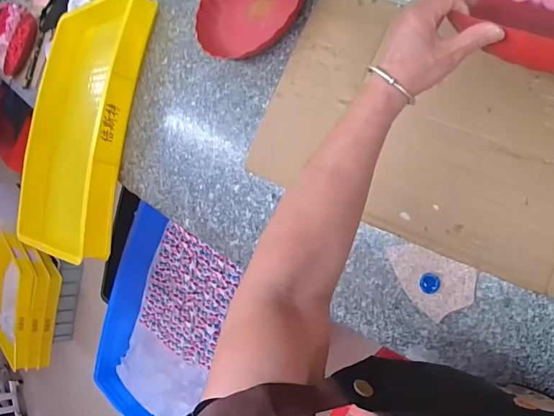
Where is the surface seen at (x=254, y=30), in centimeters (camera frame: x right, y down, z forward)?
(-6.0, -31.8, 77.5)

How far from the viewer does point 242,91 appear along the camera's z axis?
779 millimetres

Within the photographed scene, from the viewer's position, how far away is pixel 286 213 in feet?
1.17

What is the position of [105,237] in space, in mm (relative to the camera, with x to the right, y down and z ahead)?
(-402, 65, 952)

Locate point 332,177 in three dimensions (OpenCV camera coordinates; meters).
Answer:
(0.046, -0.025, 0.361)

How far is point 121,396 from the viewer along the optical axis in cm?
120.3

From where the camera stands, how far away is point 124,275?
1112 mm

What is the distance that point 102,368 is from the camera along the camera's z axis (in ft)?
3.90

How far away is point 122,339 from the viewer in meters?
1.22

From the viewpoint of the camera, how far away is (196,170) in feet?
2.69

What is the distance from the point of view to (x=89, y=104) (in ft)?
3.79

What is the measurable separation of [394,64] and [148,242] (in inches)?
35.65

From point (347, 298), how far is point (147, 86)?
2.079 feet

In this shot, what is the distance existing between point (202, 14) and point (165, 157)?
28.2 cm

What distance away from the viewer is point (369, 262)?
0.62 m
